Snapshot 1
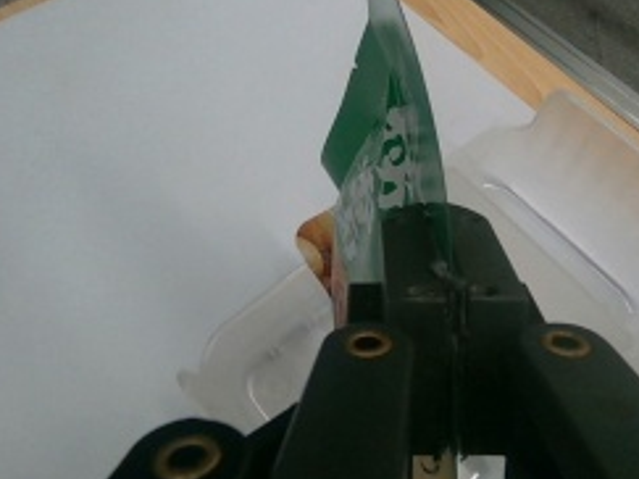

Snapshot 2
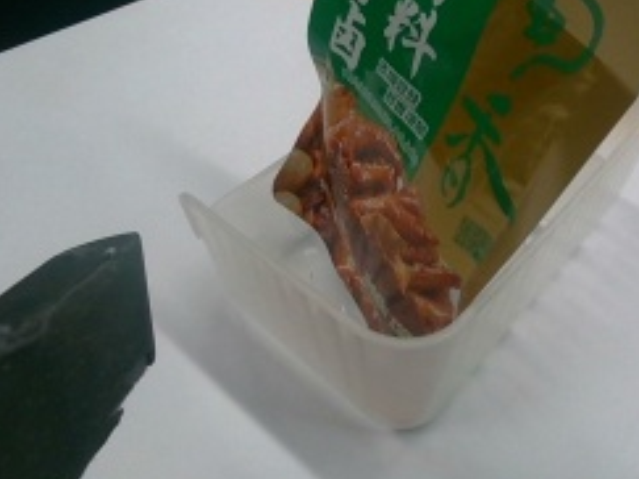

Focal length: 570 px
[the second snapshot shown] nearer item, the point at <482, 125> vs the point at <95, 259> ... point at <95, 259>
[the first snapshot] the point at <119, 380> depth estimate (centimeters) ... 33
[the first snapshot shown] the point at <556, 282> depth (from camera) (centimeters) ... 33
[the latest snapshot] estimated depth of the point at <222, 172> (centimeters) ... 38
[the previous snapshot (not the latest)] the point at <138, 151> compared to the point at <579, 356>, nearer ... point at <579, 356>
